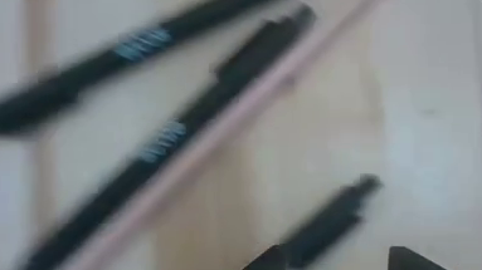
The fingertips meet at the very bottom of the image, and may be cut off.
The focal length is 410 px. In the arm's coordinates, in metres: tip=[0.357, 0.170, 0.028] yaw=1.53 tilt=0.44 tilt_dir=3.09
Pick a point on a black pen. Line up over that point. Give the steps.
Black pen: at (251, 62)
Spot straight below the gripper: (329, 251)
Offset right in the image: about -0.029 m
Offset up in the image: about 0.070 m
Image right, in the arm's axes = (cos(yaw), sin(yaw)) = (cos(1.53), sin(1.53)) = (0.041, 0.999)
Image up, in the arm's axes = (-sin(yaw), cos(yaw)) = (-0.999, 0.041)
Move = offset right * image right + offset up * image up = -0.029 * (0.041, 0.999) + 0.070 * (-0.999, 0.041) = (-0.071, -0.026) m
Target = tip + move = (0.357, 0.170) + (-0.071, -0.026) = (0.286, 0.144) m
Distance to move = sqrt((-0.071)^2 + (-0.026)^2) = 0.076 m
Lined up to begin with (within 0.02 m)? 0.076 >= 0.02, so no
